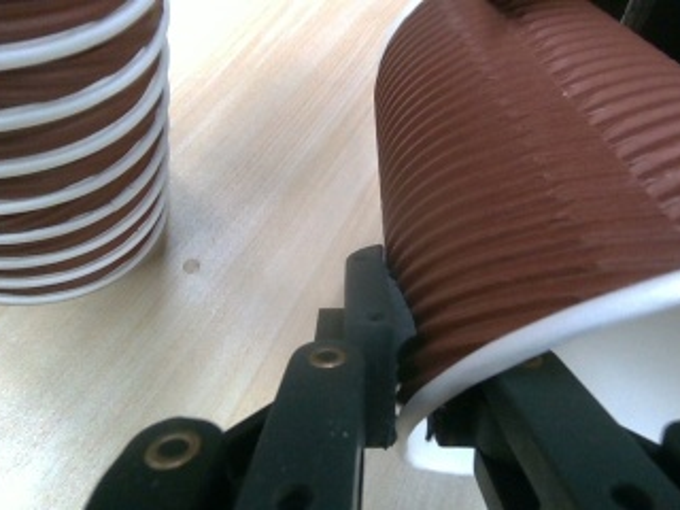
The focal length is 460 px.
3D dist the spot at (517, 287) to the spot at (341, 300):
13.1cm
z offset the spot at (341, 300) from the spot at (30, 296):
4.2cm
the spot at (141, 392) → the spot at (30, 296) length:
4.8cm
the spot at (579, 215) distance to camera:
6.9cm
